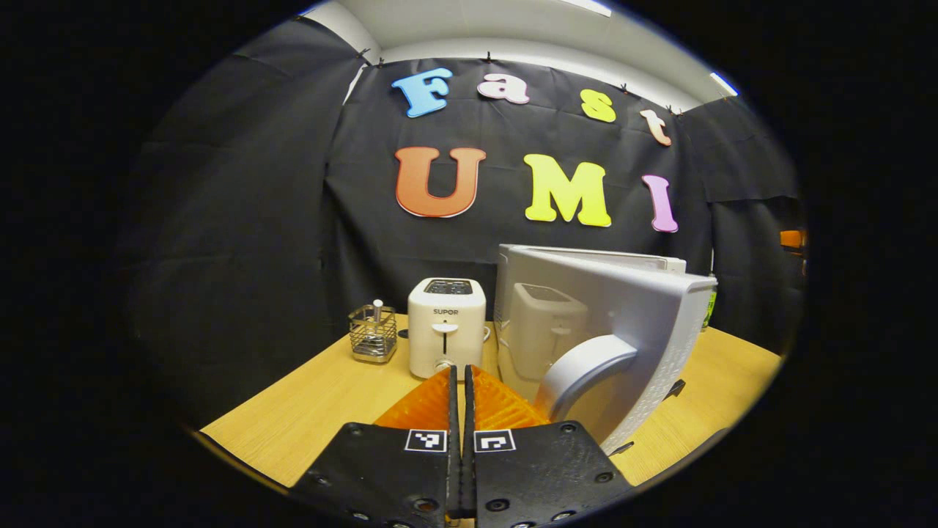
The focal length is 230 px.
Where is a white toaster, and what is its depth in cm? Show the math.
Location: (444, 299)
Endpoints: (408, 327), (484, 330)
Span in pixels = √((484 - 408)² + (330 - 327)²) = 76 px
True span ≈ 11.2 cm
Distance from the camera = focal length × true span / span in pixels = 230 × 11.2 / 76 = 33.9 cm
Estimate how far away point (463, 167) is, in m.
0.726
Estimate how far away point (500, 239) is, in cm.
74.2
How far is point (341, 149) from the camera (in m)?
0.668
